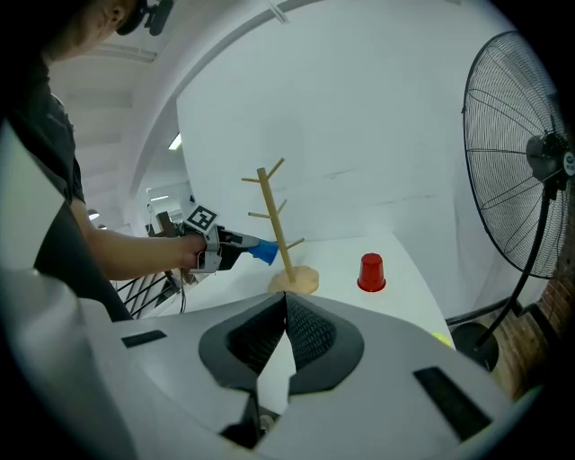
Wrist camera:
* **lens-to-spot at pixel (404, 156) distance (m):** 0.389
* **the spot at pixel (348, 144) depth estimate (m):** 0.462
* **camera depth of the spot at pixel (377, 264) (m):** 0.270
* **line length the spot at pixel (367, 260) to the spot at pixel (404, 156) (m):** 0.450
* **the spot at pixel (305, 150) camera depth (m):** 0.536
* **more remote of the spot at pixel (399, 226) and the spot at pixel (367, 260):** spot at pixel (399, 226)
